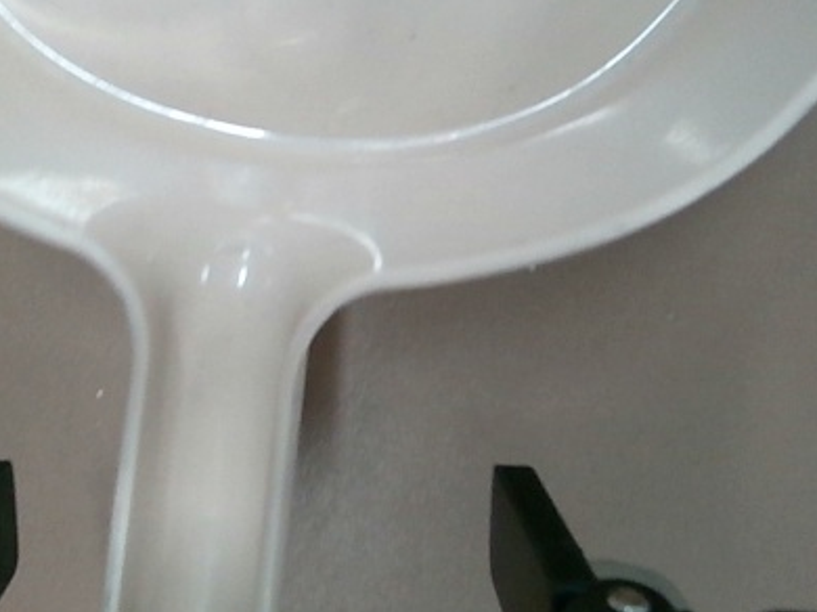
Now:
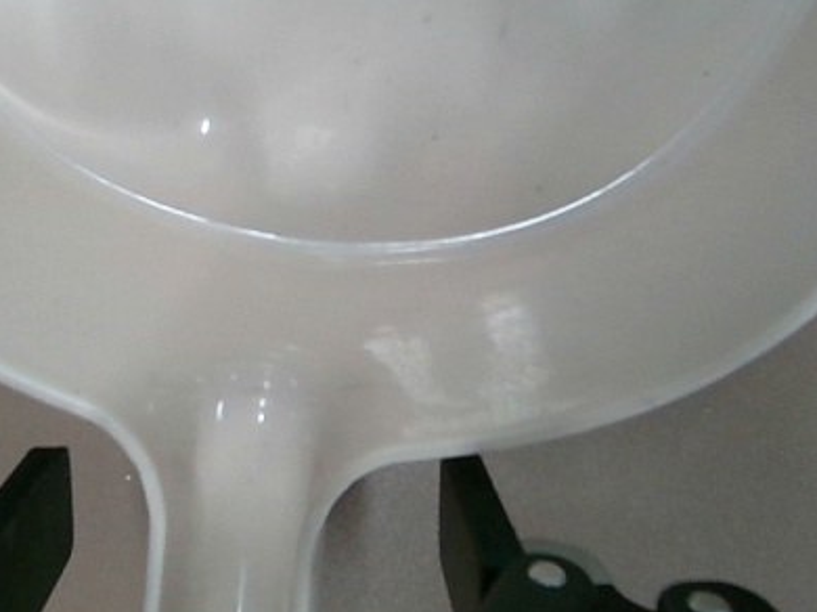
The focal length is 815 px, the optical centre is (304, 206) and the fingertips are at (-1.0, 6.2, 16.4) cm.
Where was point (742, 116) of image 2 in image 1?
[702, 7]
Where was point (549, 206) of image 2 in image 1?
[521, 105]
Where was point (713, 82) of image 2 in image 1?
out of view
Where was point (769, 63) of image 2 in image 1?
out of view
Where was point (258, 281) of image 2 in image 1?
[241, 169]
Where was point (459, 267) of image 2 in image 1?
[435, 160]
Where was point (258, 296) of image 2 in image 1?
[241, 179]
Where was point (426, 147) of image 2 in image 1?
[404, 46]
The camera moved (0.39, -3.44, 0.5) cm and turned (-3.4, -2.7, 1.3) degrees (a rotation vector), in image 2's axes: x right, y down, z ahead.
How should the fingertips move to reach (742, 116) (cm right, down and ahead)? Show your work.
Match in image 1: (702, 7)
Lens distortion: small
Corrected for the turn = (702, 7) rotated by (3.4, 2.7, -1.3) degrees = (753, -61)
Disparity in y = -61 - 116 = -177 px
Pixels from centre = -61 - 206 = -267 px
Depth = (focal length × move down - pixels from centre × move ahead) / disparity = (815 × (-3.44) - (-267) × 0.5) / (-177) = (-2803.6 - (-133.5)) / (-177) = -2670.1 / (-177) = 15.1 cm
Right of the camera = (x - centre x) × depth / focal length = (742 - 304) × 15.1 / 815 = 8.1 cm
Down from the camera = (y - centre y) × depth / focal length = (116 - 206) × 15.1 / 815 = -1.7 cm
From the fingertips = (right, down, depth) - fingertips = (8.1, -1.7, 15.1) - (-1.0, 6.2, 16.4) = (9.1, -7.9, -1.3) cm
Between the fingers? no
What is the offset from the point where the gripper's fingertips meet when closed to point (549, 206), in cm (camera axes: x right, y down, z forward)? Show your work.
Match in image 1: (521, 105)
Lens distortion: small
Corrected for the turn = (521, 105) rotated by (3.4, 2.7, -1.3) degrees = (562, 48)
Disparity in y = 48 - 206 = -158 px
Pixels from centre = 48 - 206 = -158 px
Depth = (focal length × move down - pixels from centre × move ahead) / disparity = (815 × (-3.44) - (-158) × 0.5) / (-158) = (-2803.6 - (-79)) / (-158) = -2724.6 / (-158) = 17.2 cm
Right of the camera = (x - centre x) × depth / focal length = (549 - 304) × 17.2 / 815 = 5.2 cm
Down from the camera = (y - centre y) × depth / focal length = (206 - 206) × 17.2 / 815 = 0.0 cm
From the fingertips = (right, down, depth) - fingertips = (5.2, 0.0, 17.2) - (-1.0, 6.2, 16.4) = (6.2, -6.2, 0.8) cm
Between the fingers? no
